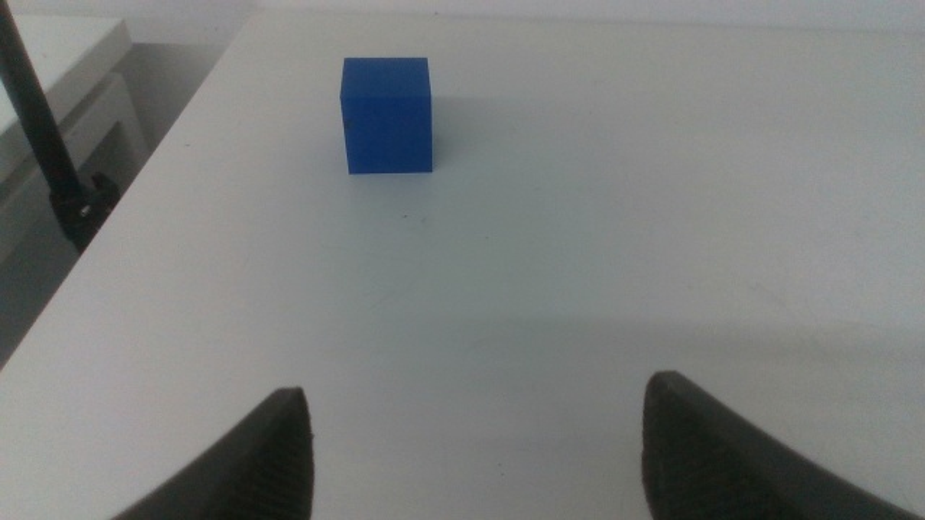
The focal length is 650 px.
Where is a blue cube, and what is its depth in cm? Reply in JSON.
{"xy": [383, 81], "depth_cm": 37.4}
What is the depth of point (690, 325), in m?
0.299
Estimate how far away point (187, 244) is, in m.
0.337
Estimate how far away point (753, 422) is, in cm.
25.8
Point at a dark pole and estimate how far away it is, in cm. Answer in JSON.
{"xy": [81, 204], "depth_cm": 45.7}
